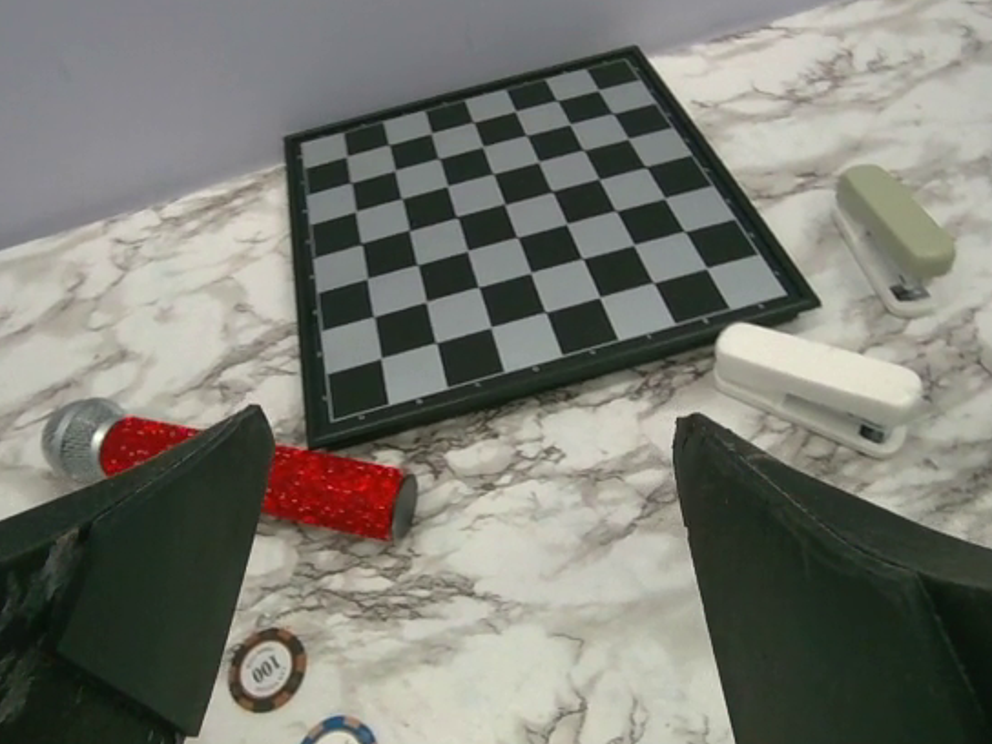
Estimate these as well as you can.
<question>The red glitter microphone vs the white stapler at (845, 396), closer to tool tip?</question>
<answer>The white stapler</answer>
